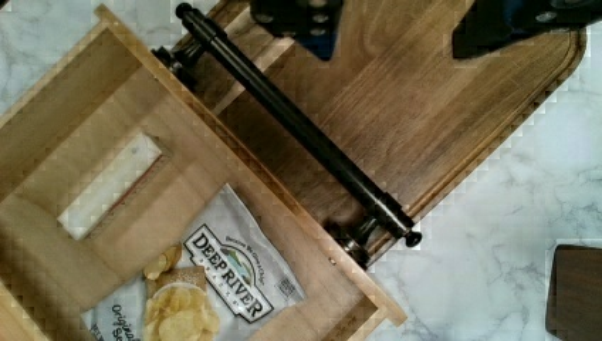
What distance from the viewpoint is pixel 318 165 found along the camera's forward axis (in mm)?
449

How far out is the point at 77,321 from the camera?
42.1 cm

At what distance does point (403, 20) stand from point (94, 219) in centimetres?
36.3

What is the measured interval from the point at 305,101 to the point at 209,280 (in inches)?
7.93

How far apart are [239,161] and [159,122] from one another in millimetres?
140

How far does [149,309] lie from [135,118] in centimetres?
19.0

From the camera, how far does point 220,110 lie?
0.461 meters

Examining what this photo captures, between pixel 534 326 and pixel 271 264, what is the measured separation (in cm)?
26.1

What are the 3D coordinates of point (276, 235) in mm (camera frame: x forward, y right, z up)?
(430, -31, -68)

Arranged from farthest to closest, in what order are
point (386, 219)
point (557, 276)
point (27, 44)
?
1. point (27, 44)
2. point (557, 276)
3. point (386, 219)

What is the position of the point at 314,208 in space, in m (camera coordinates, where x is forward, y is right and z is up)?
(0.445, 0.007, -0.043)

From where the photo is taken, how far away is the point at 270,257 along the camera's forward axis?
40.6 centimetres

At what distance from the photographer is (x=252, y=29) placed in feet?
1.548

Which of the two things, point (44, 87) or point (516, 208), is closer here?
point (44, 87)

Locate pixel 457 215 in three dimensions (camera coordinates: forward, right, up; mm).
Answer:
(443, 151, -50)

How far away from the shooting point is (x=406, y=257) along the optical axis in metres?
0.443

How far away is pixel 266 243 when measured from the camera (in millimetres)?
410

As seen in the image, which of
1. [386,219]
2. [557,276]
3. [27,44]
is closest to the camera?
[386,219]

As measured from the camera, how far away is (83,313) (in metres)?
0.423

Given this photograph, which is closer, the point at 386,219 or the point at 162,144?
the point at 386,219

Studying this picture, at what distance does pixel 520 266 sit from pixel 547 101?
0.168m

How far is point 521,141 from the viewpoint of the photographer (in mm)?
444

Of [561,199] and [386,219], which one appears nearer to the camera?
[386,219]
